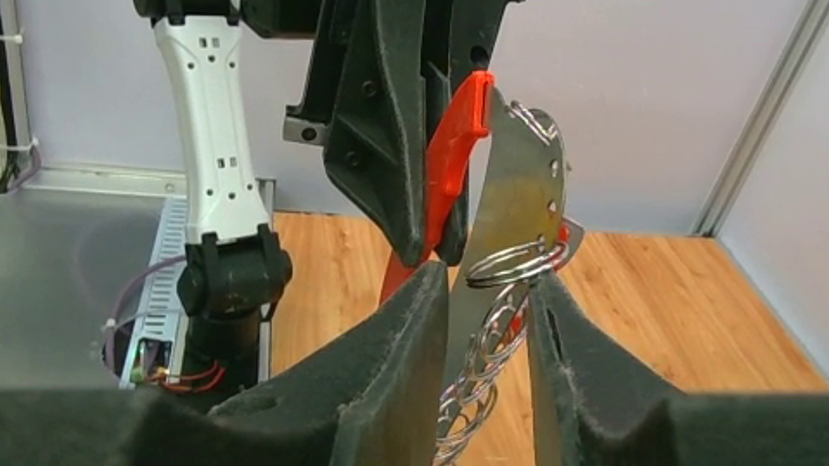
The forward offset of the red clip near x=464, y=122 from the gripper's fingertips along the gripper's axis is 7.0 cm.
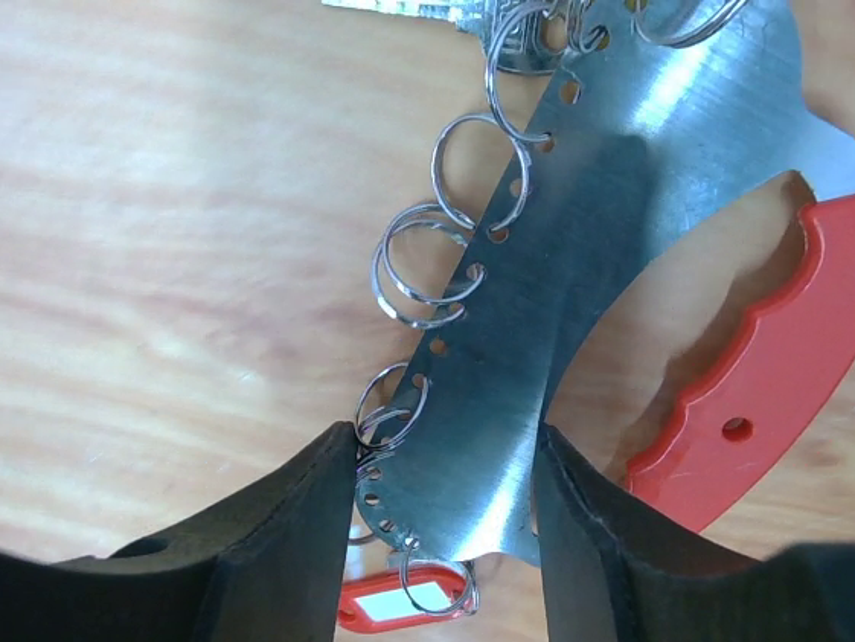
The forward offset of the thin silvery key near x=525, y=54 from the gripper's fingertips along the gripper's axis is 4.0 cm.
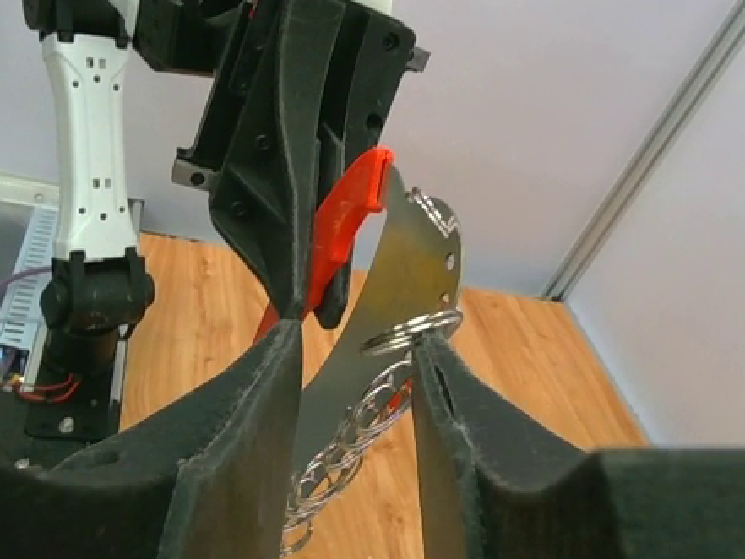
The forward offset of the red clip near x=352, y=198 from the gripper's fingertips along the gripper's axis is 6.6 cm.
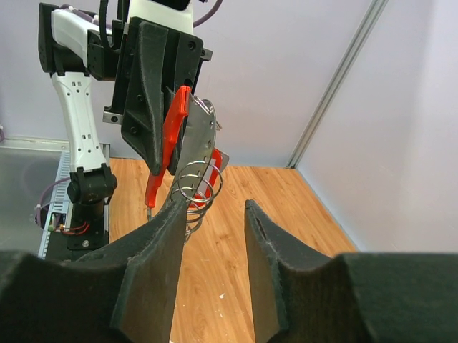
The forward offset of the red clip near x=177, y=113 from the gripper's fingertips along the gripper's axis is 6.8 cm.
